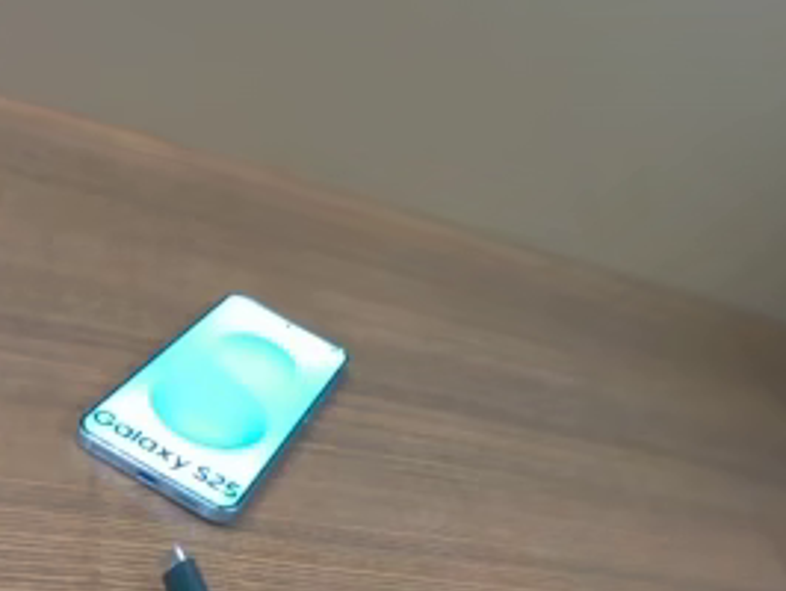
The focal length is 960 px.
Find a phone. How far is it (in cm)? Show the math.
Pixel: (196, 424)
Endpoints: (156, 358), (283, 449)
Size in the image = sqrt((283 - 156)^2 + (449 - 358)^2) = 156 px
Actual size ≈ 6.8 cm
Distance = focal length * actual size / size in the image = 960 * 6.8 / 156 = 41.8 cm
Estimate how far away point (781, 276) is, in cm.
82.7
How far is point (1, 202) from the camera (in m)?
0.471
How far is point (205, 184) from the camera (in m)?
0.585
